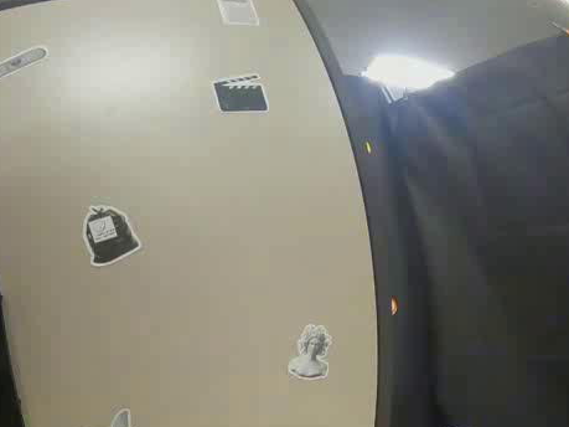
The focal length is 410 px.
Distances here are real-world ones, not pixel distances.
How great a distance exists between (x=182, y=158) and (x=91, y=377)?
216 mm

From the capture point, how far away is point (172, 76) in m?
0.34

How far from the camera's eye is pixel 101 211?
0.963ft

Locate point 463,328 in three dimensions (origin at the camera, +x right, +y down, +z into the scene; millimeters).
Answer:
(479, 291, 951)

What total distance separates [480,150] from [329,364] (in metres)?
0.88

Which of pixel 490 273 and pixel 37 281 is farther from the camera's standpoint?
pixel 490 273

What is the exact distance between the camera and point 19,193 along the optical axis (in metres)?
0.28

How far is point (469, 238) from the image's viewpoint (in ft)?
3.24

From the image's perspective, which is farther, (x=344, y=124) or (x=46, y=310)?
(x=344, y=124)

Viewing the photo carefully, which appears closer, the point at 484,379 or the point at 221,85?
the point at 221,85

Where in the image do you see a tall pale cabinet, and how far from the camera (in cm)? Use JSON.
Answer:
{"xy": [163, 293], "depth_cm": 29.4}

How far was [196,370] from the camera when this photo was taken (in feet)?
0.95

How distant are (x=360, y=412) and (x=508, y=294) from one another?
712mm

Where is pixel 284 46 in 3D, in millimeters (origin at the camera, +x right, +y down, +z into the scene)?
(14, -194, 381)

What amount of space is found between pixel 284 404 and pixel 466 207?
0.88 m

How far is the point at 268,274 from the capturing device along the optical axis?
1.059ft

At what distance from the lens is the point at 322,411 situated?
1.029ft

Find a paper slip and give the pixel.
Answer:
[237,9]

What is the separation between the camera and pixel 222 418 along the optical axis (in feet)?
0.94

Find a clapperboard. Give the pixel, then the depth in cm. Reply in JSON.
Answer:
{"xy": [241, 93], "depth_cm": 35.2}
